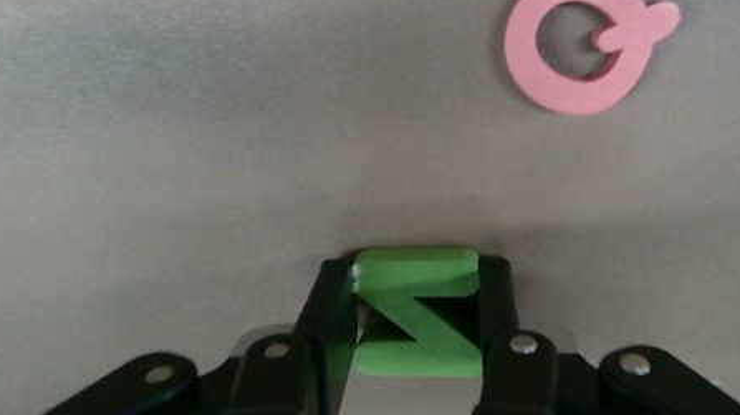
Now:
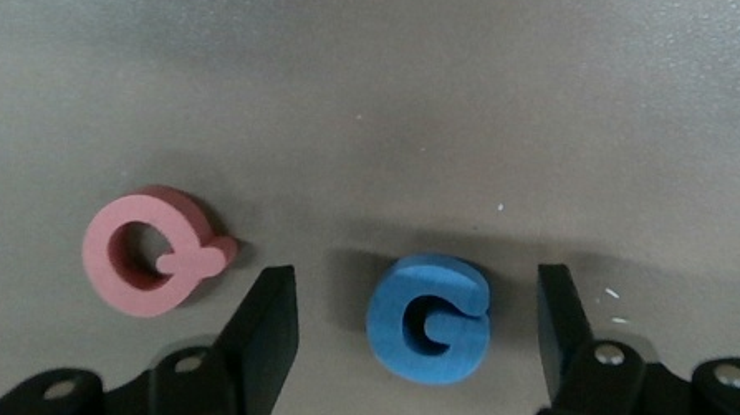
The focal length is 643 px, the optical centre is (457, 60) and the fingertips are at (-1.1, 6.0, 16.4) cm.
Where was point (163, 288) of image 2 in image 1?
[611, 72]
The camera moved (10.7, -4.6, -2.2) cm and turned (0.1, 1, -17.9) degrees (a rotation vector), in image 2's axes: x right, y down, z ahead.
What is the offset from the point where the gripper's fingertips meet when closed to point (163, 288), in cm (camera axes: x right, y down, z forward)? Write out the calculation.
Same point in image 1: (611, 72)
Lens distortion: small
Without the rotation = (611, 72) rotated by (-0.1, -1, 17.9) degrees = (588, 118)
Parallax in x = 588 - 163 = 425 px
Pixels from centre = 588 - 457 = 131 px
Depth = (focal length * move right - pixels from centre * move ahead) / parallax = (643 * 10.7 - 131 * (-2.2)) / 425 = (6880.1 - (-288.2)) / 425 = 7168.3 / 425 = 16.9 cm
Right of the camera = (x - centre x) * depth / focal length = (163 - 457) * 16.9 / 643 = -7.7 cm
Down from the camera = (y - centre y) * depth / focal length = (288 - 60) * 16.9 / 643 = 6.0 cm
From the fingertips = (right, down, depth) - fingertips = (-7.7, 6.0, 16.9) - (-1.1, 6.0, 16.4) = (-6.6, 0.0, 0.5) cm
If I closed now, would that point be between the fingertips? no
